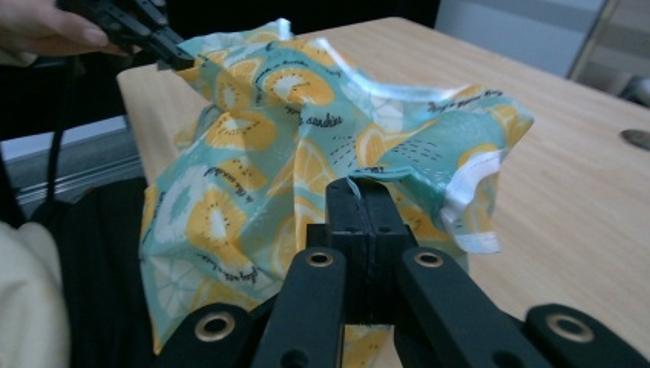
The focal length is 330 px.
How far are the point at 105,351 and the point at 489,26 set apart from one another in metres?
1.694

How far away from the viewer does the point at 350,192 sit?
10.5cm

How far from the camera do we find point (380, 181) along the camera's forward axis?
113 mm

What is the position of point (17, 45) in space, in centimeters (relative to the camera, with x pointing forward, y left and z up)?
(32.9, 30.4, 13.7)

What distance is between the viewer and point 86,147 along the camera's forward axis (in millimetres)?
1451

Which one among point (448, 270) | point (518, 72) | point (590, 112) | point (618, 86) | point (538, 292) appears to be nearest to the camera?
point (448, 270)

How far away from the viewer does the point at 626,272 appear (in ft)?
0.836

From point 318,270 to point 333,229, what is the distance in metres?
0.015

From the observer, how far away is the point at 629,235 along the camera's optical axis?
28.2cm

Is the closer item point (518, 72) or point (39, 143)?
point (518, 72)

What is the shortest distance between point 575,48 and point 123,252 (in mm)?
1571

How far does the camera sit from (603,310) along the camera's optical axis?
9.14 inches

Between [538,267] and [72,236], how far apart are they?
44.8cm

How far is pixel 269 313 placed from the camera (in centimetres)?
6.6

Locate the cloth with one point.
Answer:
[307, 131]

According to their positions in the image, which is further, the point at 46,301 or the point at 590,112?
the point at 590,112

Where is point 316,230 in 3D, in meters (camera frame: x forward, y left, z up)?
(0.094, 0.002, -0.013)

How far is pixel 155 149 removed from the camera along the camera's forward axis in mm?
380
